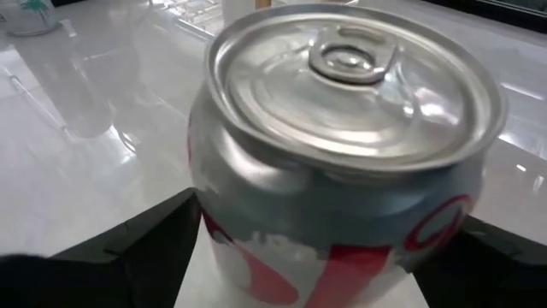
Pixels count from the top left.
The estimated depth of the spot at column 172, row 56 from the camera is 29.6 centimeters.
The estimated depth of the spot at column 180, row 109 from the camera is 23.7 centimeters.
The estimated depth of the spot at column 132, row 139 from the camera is 21.2 centimeters.
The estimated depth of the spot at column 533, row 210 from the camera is 18.1 centimeters.
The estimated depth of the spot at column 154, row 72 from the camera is 27.6 centimeters.
